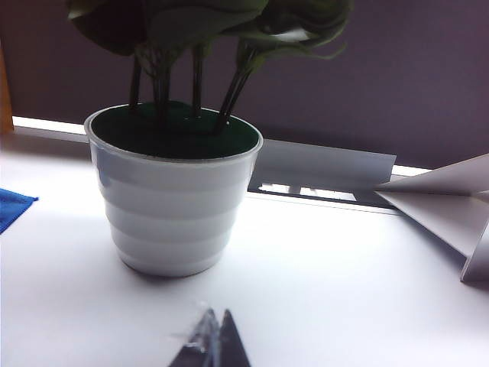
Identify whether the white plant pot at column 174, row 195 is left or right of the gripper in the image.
left
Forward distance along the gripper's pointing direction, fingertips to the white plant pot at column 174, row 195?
approx. 17.7 centimeters
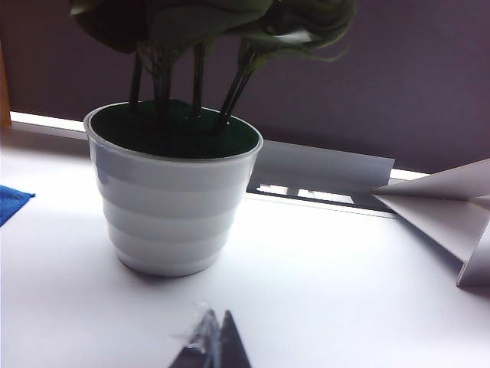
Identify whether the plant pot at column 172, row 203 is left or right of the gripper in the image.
left
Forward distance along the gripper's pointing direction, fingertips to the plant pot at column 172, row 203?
approx. 17.8 centimeters
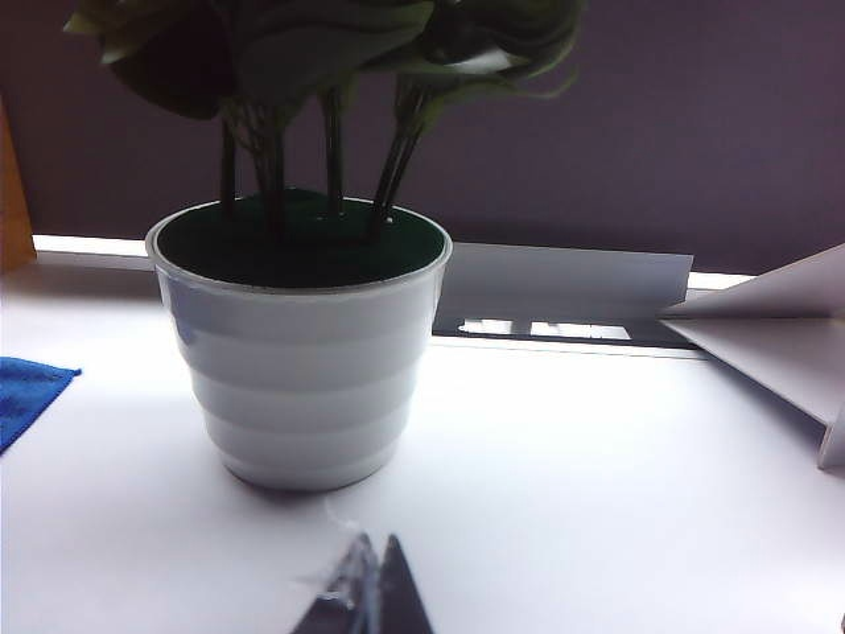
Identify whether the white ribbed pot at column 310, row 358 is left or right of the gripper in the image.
left
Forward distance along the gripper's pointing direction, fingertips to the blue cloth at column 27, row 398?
approx. 25.8 centimeters
